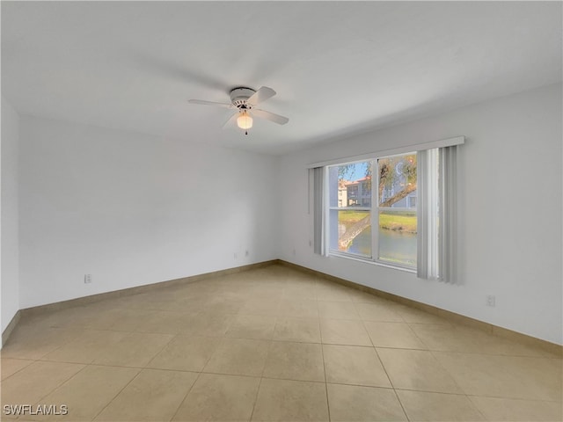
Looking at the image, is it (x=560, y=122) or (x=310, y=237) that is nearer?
(x=560, y=122)

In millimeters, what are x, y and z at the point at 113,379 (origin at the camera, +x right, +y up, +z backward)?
(-1308, -1308, -1739)

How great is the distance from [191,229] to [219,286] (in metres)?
1.14

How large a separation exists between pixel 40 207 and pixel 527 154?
5518 millimetres

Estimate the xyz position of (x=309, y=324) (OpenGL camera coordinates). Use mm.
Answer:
(319, -1310, -2576)

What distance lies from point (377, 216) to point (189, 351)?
121 inches

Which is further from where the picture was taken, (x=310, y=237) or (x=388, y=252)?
(x=310, y=237)

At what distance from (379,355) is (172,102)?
326cm

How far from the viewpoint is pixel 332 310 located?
115 inches

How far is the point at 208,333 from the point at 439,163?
130 inches

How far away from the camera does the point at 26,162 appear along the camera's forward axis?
2.76 meters

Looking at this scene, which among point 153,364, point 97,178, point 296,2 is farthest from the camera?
point 97,178

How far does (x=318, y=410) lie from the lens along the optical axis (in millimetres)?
1481

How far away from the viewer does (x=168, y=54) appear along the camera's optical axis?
1646 millimetres

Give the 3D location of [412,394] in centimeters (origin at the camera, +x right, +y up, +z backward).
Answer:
(94, -132, -161)

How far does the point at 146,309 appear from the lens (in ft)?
9.71

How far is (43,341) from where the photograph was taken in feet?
7.32

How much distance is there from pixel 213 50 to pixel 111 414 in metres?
2.54

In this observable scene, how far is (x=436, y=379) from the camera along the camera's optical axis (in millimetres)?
1749

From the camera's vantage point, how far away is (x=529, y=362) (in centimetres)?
194

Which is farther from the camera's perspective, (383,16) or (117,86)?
(117,86)

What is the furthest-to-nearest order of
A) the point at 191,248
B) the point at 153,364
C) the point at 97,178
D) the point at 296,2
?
the point at 191,248 > the point at 97,178 > the point at 153,364 > the point at 296,2

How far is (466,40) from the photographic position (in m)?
1.53
